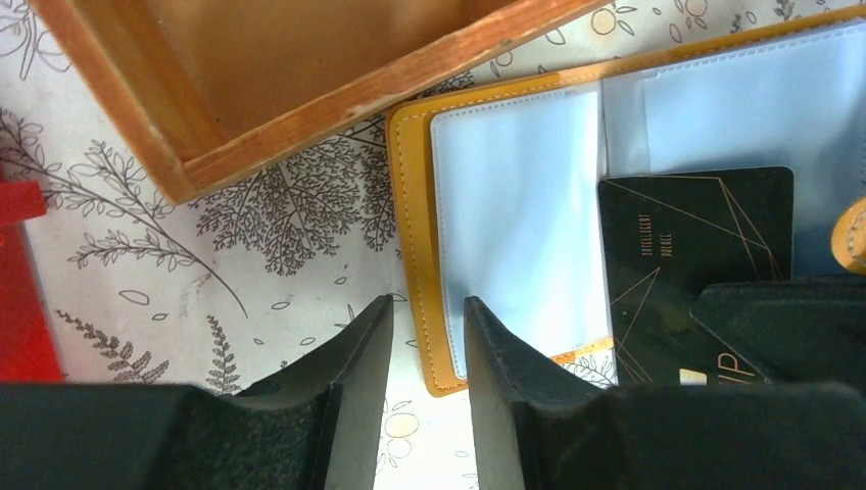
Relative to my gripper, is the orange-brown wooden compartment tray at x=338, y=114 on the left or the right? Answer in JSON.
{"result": "left"}
